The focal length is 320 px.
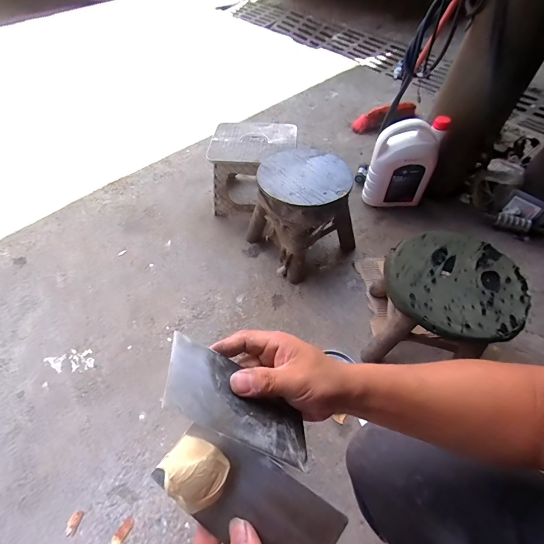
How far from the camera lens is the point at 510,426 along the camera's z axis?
0.970 ft

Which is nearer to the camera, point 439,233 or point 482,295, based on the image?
point 482,295

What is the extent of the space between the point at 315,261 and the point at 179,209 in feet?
1.753

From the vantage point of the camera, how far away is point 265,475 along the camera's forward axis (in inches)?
9.19

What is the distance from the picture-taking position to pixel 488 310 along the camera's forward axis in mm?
596

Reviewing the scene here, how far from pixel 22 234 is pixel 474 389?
135.5 cm

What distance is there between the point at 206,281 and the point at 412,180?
74.2 centimetres

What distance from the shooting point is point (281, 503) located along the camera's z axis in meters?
0.229

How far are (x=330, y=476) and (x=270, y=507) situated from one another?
19.88 inches

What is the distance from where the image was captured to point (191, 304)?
0.910 metres

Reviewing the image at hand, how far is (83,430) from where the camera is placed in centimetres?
72.4

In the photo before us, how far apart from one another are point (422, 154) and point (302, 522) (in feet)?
3.339

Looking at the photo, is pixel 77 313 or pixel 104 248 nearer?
pixel 77 313

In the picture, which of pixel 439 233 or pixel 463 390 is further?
pixel 439 233

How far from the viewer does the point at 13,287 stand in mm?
980

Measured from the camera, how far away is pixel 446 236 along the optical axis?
735mm

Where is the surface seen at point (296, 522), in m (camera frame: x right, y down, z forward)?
(0.017, 0.176, 0.225)

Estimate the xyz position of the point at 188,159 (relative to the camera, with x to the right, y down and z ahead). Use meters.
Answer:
(-0.351, -0.476, 1.350)

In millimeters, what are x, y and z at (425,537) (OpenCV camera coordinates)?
(182, 314, 379)

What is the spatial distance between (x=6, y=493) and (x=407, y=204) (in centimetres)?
133.5

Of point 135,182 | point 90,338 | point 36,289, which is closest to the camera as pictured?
point 90,338

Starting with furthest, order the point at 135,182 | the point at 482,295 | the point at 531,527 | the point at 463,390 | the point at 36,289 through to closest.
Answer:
the point at 135,182, the point at 36,289, the point at 482,295, the point at 531,527, the point at 463,390

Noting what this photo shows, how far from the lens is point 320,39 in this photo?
240.0 centimetres
